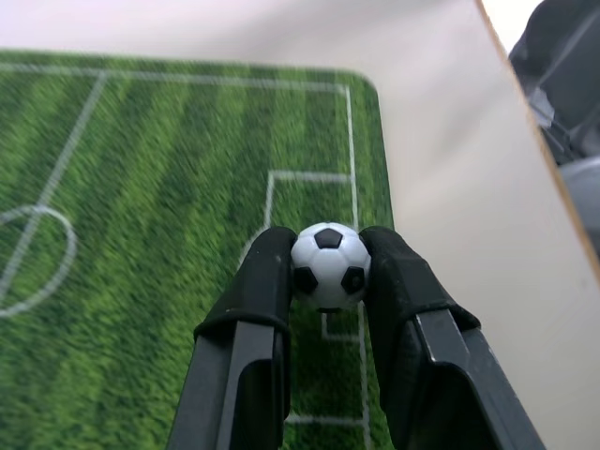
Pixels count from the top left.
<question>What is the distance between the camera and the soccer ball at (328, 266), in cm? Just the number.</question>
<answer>8.3</answer>
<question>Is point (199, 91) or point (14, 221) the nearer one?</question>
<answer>point (14, 221)</answer>
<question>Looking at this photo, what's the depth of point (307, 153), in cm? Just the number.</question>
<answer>14.5</answer>
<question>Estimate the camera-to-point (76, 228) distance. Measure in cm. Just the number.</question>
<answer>12.7</answer>
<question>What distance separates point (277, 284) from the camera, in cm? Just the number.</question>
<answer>7.0</answer>
